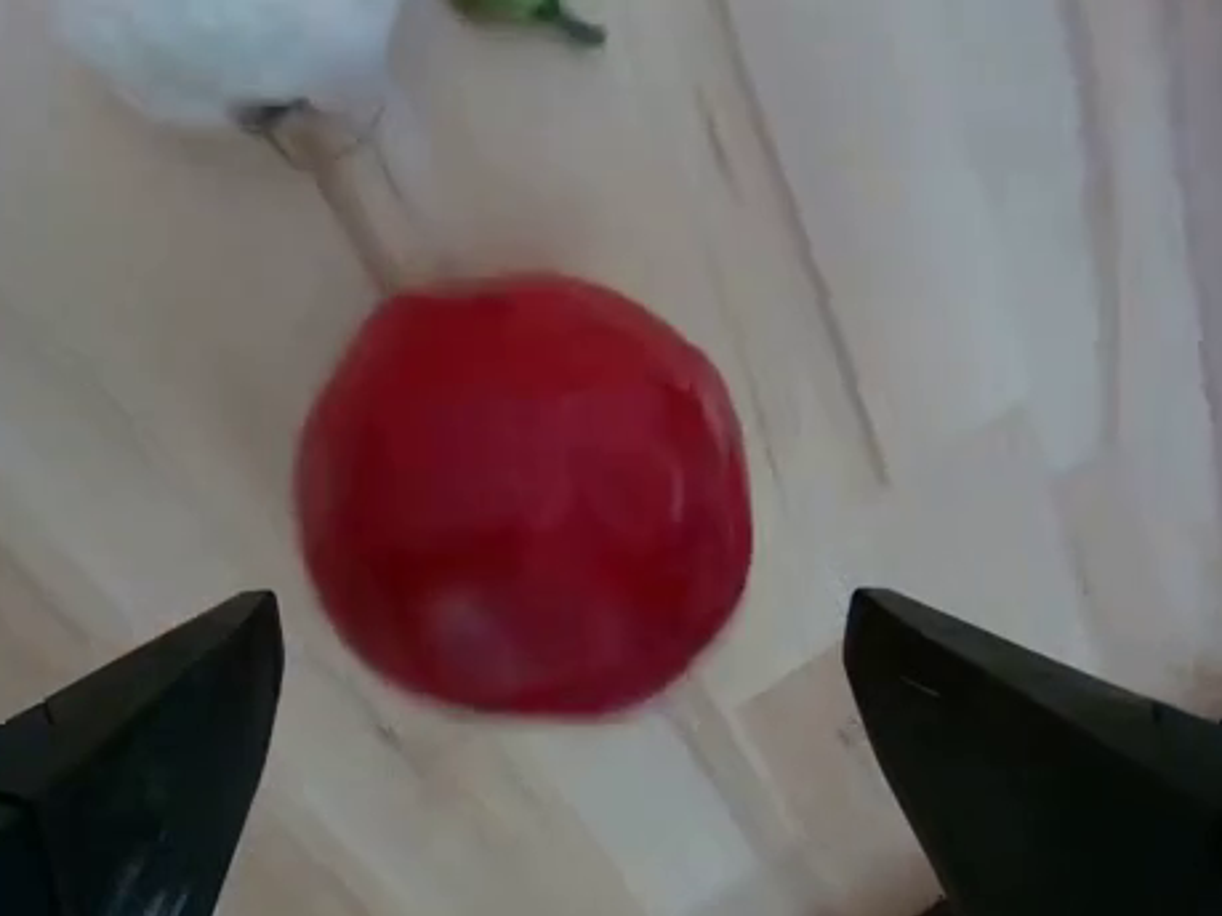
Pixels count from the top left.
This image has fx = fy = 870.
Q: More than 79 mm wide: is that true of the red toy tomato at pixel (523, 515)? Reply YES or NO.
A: NO
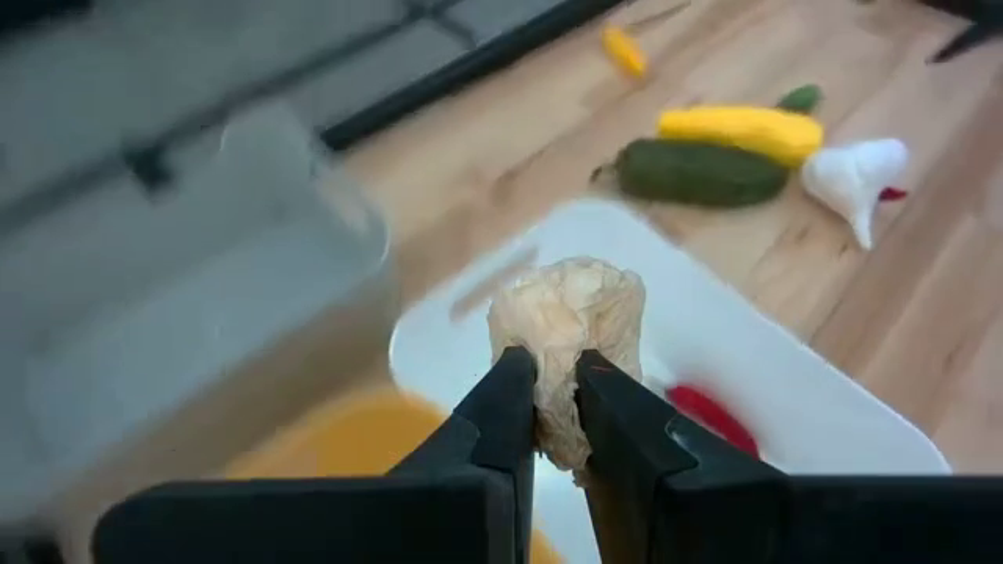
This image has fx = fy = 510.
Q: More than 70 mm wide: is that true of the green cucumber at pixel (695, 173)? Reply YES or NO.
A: NO
